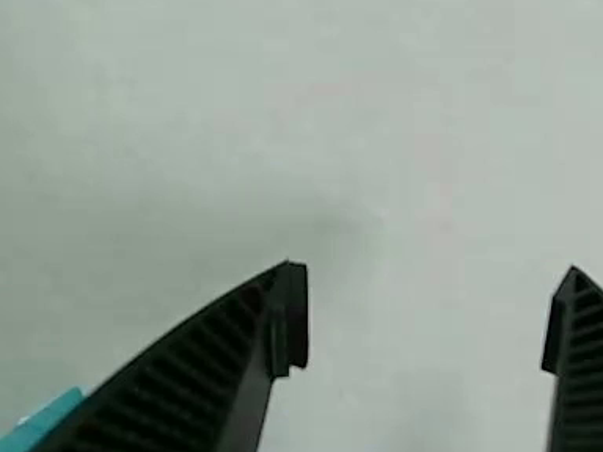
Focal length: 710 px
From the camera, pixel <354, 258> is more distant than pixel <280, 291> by 6 cm.
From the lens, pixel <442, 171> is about 18 cm away.
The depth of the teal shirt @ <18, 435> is 17 cm.
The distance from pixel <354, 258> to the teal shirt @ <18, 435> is 9 cm.
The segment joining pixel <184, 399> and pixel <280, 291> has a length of 3 cm.
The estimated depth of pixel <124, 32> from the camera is 19 cm.
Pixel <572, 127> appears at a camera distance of 17 cm.
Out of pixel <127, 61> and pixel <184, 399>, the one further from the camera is pixel <127, 61>.
